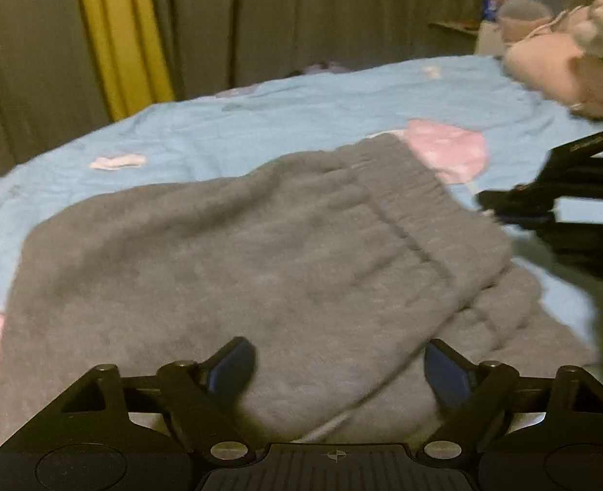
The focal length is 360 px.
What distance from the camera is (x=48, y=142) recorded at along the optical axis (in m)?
0.95

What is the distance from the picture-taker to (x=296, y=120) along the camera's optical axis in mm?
404

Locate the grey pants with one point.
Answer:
[256, 248]

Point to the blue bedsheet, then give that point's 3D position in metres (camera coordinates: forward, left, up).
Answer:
(286, 122), at (0.404, 0.020, 0.142)

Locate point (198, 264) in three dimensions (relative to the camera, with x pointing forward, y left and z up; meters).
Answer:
(0.182, 0.053, -0.009)

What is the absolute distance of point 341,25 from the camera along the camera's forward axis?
1.09m

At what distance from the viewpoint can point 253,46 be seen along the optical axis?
1.07 m

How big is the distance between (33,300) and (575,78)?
65.1 cm

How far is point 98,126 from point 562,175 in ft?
3.94

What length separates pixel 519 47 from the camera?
45.6 cm

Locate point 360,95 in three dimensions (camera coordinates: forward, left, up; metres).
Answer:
(0.441, -0.073, 0.195)

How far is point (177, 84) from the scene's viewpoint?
1053mm

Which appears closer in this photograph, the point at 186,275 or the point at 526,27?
the point at 186,275

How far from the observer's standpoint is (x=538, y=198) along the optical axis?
0.19 m

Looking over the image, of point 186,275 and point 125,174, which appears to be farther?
point 125,174

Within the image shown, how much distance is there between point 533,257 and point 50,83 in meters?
1.26

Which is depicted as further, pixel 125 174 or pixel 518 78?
pixel 518 78

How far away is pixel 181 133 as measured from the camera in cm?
42.1

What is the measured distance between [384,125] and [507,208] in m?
0.21
